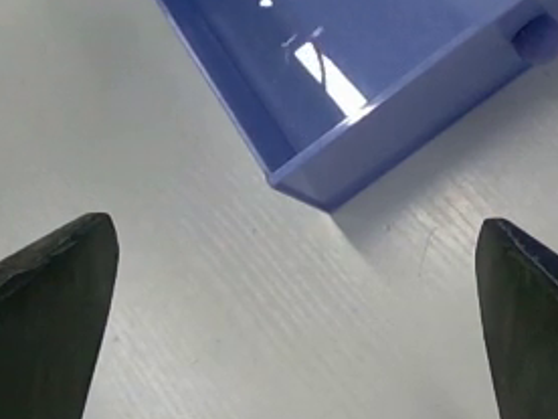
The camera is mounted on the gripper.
- What depth would a depth sensor at the camera report for the spot at 77,71?
- 0.409 m
- Tell me how far it is between the spot at 77,71 and the spot at 552,341.
- 0.350 m
- For this image, is the camera closer to the spot at 453,351 or not, when compared with the spot at 552,341? Answer yes or no.
- No
- how far away is the spot at 431,124 from the camera in this shot
- 0.326 m
- i need the depth for the spot at 189,296
- 0.368 m
